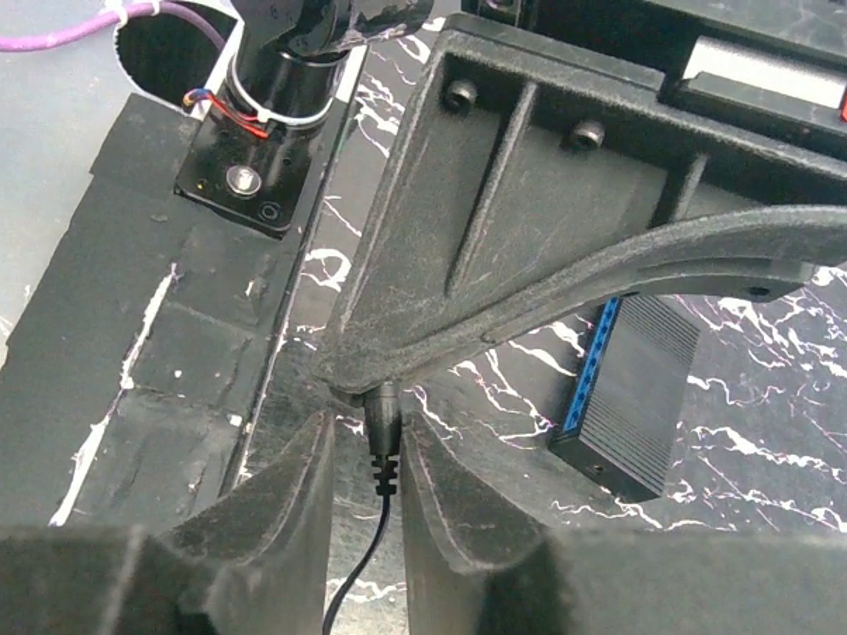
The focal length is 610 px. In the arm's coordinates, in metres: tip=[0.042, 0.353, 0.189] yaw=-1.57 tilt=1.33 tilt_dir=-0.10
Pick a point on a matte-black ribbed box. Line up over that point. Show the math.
Matte-black ribbed box: pixel (615, 437)
Spot straight below the gripper: (366, 422)
Gap right in the image ~ 0.219 m
Gap up in the image ~ 0.056 m (measured in the arm's xy plane; from this camera angle, the point appears below the landing spot)
Image right, in the arm's axes = (cos(yaw), sin(yaw)) = (cos(-1.57), sin(-1.57)) = (0.001, -1.000)
Image up, in the arm's axes = (-sin(yaw), cos(yaw)) = (1.000, 0.001)
Move = gap right * image right + gap up * image up = 0.219 * (0.001, -1.000) + 0.056 * (1.000, 0.001) = (0.056, -0.219) m
Target = tip + move = (0.042, 0.353) + (0.056, -0.219) = (0.098, 0.134) m
Length of the move = sqrt(0.056**2 + (-0.219)**2) = 0.226 m
Lined up before the move (within 0.02 m)? 0.226 >= 0.02, so no
